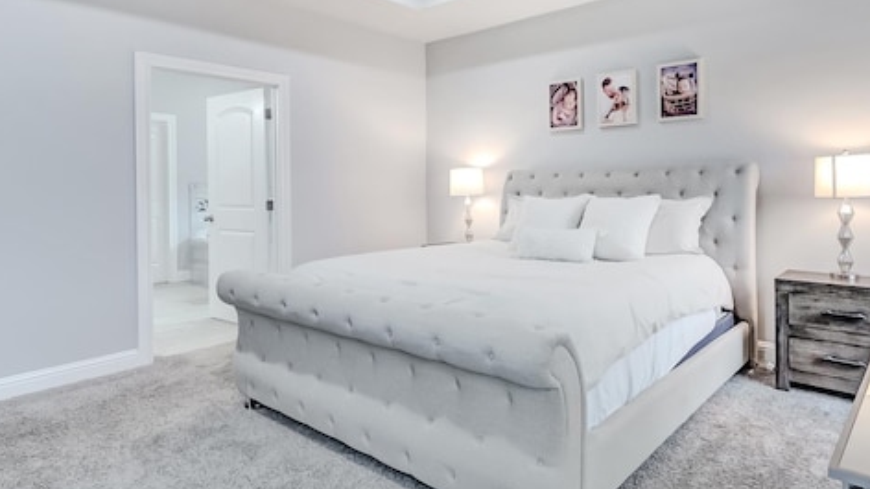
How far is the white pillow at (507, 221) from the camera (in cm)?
427.0
